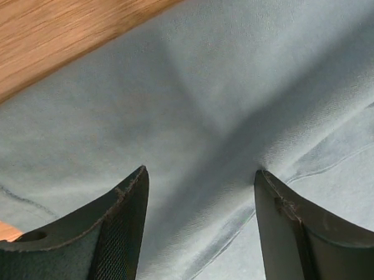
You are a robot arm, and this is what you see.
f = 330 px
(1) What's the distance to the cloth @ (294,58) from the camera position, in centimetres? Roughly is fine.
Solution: 15 centimetres
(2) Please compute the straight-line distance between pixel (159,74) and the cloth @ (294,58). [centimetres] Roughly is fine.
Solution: 6 centimetres
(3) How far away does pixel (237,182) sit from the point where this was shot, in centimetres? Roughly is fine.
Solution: 17 centimetres
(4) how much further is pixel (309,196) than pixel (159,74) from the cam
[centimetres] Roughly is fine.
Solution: 4 centimetres
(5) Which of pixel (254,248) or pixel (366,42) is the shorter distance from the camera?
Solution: pixel (366,42)
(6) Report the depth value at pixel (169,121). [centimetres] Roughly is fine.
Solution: 16 centimetres
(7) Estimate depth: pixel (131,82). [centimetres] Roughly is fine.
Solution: 15 centimetres
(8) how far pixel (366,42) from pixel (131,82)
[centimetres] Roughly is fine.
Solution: 11 centimetres
